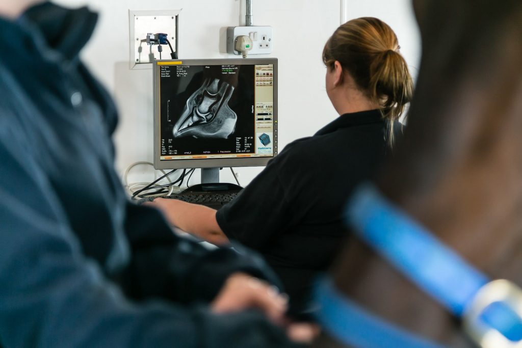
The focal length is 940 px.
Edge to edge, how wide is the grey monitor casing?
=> About 1.4 feet across.
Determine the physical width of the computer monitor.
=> I'd put it at 1.3 feet.
